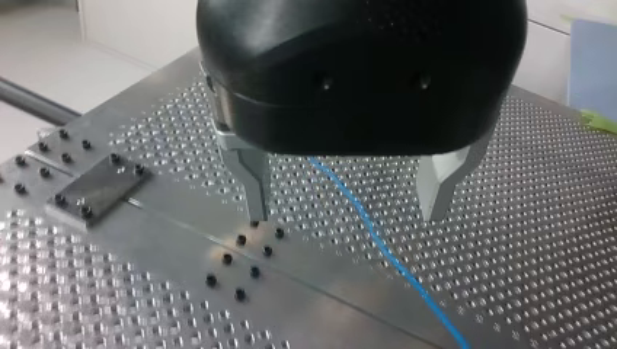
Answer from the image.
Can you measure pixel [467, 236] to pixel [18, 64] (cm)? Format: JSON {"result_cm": 180.7}
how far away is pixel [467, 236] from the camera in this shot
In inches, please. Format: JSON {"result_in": 21.7}
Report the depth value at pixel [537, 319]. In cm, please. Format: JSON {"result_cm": 48.0}
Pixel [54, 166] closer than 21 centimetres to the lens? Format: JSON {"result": false}
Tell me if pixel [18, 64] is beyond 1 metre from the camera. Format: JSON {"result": true}
